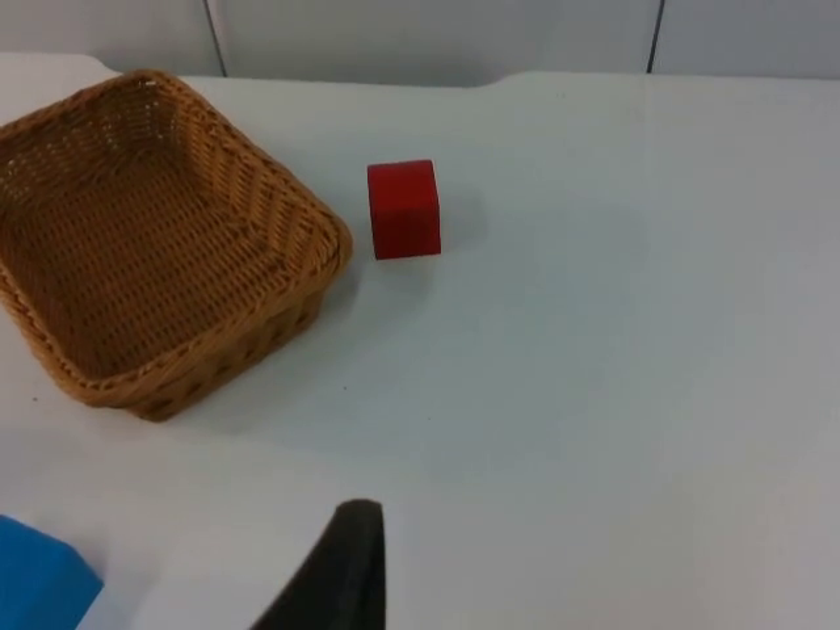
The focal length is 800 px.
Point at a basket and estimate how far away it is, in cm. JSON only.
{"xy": [167, 255], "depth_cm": 58.3}
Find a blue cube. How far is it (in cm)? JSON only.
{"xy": [47, 584], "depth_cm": 39.2}
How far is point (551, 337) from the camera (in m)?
0.529
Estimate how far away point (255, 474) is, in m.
0.477
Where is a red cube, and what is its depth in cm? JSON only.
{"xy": [400, 189], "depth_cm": 55.6}
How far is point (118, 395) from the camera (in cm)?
43.9
